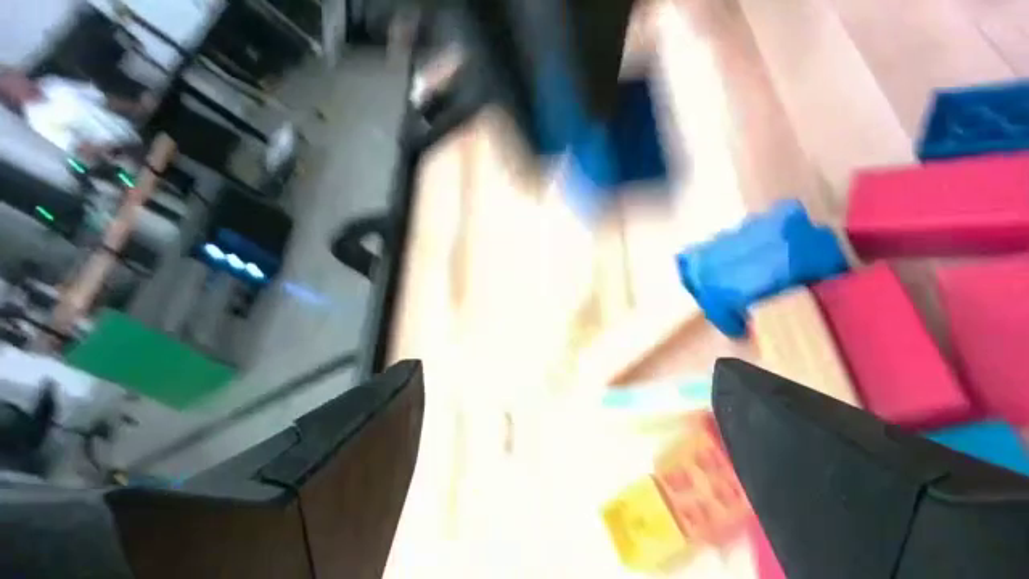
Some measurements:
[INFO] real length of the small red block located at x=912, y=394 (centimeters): 6.3
